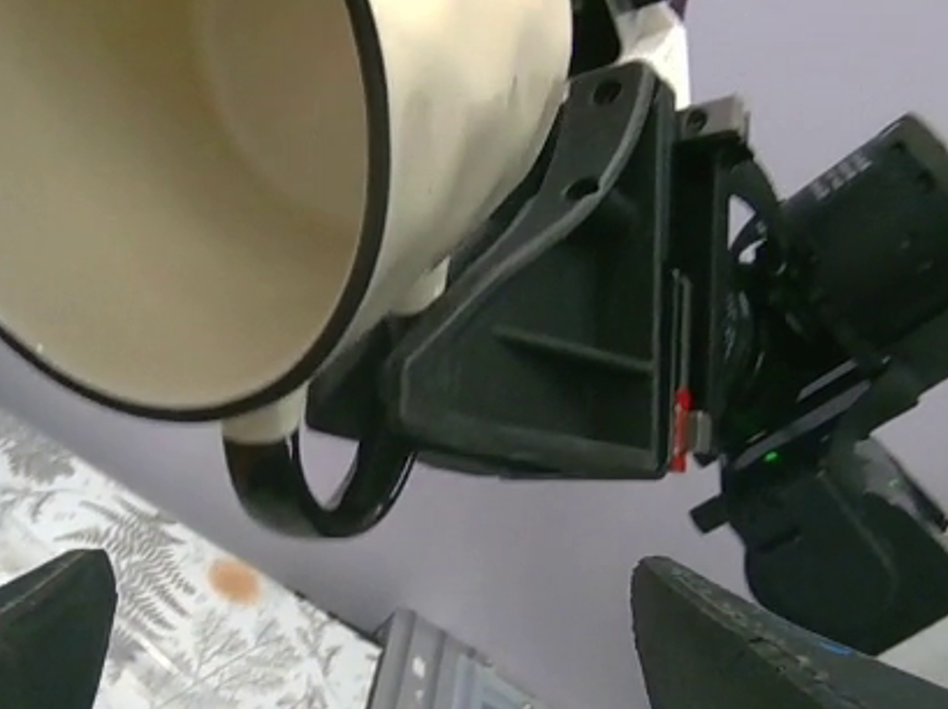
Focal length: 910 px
Only counting the approach direction, the mug seen at [193, 140] is forward of the fingertip plane by 6.0 centimeters.
Centering the tool tip on the mug seen at [193, 140] calls for a sideways translation of 3.1 centimeters to the left.
